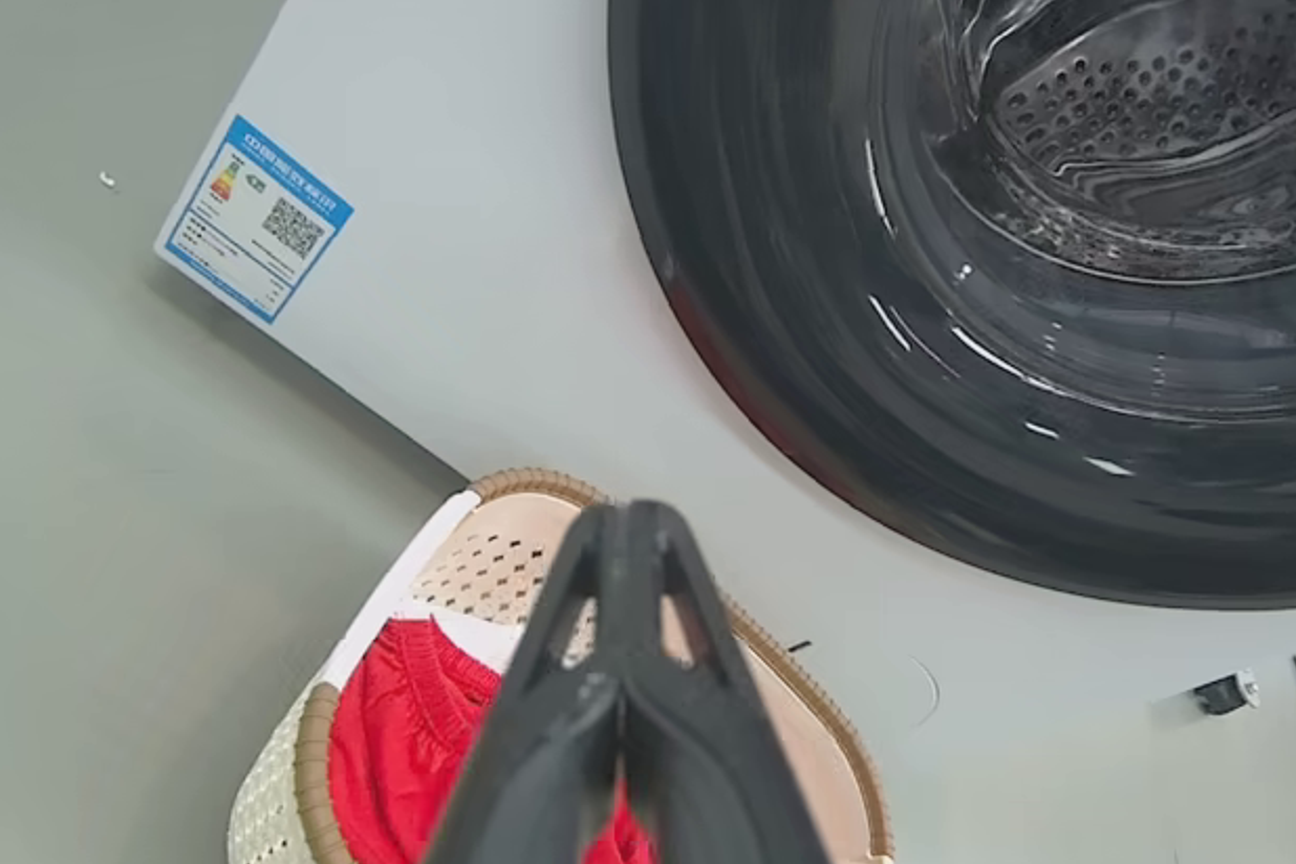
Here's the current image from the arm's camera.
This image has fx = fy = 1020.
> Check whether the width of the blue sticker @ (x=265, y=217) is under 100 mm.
Yes
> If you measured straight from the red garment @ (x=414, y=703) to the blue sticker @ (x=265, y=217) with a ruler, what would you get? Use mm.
~257 mm
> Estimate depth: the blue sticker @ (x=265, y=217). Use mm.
~515 mm
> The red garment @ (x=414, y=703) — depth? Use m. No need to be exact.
~0.48 m
